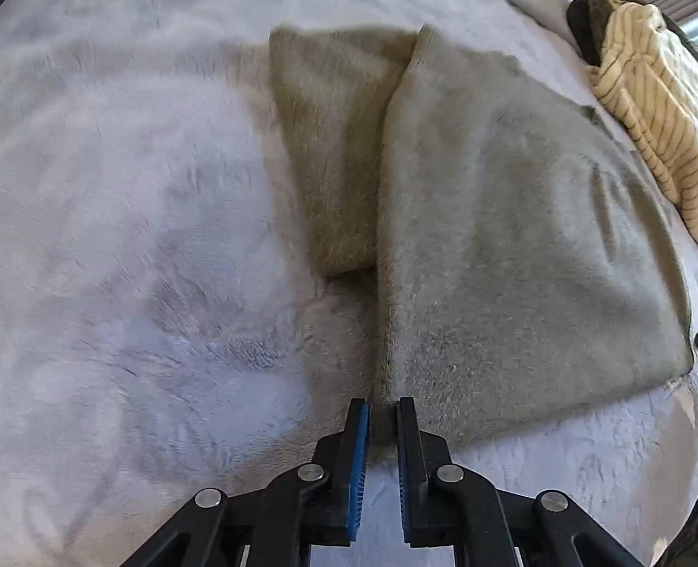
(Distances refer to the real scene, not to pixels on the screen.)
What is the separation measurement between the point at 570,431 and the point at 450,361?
0.357 feet

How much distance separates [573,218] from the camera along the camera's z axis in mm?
192

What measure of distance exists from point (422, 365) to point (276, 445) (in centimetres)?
6.8

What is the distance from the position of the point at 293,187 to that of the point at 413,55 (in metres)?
0.140

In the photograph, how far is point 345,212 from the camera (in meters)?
0.147

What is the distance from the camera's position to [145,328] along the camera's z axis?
0.361ft

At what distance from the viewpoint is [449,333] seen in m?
0.143

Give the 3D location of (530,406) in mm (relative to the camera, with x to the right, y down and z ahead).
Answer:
(95, 64, 148)

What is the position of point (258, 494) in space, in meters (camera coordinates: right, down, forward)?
(-0.024, 0.051, 0.068)

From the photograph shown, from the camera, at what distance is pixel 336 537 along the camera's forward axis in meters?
0.057

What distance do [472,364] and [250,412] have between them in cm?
10.0

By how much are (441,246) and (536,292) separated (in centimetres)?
6.8

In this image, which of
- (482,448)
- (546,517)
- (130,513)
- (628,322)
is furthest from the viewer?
(628,322)

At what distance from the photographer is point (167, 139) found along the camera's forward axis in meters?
0.130

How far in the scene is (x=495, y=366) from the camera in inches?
5.80

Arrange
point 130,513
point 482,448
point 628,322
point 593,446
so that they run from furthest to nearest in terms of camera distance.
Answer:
point 628,322, point 593,446, point 482,448, point 130,513

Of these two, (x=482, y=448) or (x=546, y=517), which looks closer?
(x=546, y=517)

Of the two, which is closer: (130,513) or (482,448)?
(130,513)

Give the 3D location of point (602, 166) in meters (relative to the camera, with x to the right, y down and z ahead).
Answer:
(0.233, -0.121, 0.234)

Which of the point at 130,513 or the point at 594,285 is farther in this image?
the point at 594,285

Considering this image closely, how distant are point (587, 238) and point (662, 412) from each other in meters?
0.198

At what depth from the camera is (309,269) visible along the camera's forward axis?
140mm

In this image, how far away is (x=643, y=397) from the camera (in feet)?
0.614
